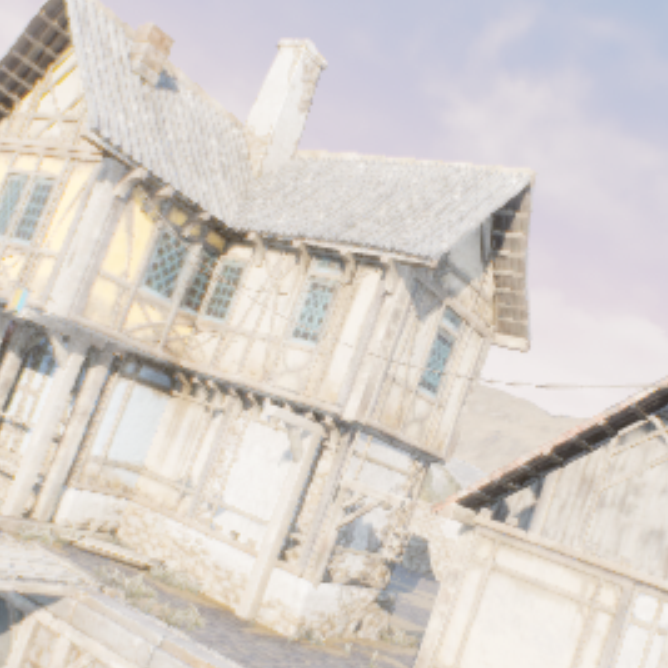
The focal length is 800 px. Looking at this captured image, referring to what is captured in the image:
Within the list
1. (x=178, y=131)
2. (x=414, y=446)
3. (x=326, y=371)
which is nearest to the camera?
(x=326, y=371)

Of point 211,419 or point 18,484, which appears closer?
point 18,484

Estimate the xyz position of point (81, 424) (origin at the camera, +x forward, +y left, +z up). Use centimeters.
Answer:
(1615, 485, -185)

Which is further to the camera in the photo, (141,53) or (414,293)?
(141,53)

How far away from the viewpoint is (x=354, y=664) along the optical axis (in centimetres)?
1341

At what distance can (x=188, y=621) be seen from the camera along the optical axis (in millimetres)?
12332

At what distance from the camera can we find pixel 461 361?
16957 millimetres

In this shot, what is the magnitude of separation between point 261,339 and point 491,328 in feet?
17.4

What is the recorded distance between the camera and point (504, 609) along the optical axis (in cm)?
1197

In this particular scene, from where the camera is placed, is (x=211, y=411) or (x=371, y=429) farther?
(x=211, y=411)

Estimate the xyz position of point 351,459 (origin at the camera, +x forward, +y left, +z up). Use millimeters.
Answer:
(14827, -385, -2391)

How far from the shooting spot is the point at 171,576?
15127 mm

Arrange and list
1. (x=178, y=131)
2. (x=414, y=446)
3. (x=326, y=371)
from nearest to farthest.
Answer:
1. (x=326, y=371)
2. (x=414, y=446)
3. (x=178, y=131)

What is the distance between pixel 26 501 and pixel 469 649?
28.8ft

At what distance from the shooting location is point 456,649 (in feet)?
39.9

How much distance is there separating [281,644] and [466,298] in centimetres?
790

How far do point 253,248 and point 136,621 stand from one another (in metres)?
8.16

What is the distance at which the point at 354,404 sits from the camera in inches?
568

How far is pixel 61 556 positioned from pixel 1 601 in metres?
1.09

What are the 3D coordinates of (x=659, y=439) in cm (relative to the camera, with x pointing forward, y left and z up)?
(1144, -489, -160)

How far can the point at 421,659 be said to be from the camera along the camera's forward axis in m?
12.4

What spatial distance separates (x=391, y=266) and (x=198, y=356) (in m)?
4.77

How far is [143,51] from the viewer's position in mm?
16774
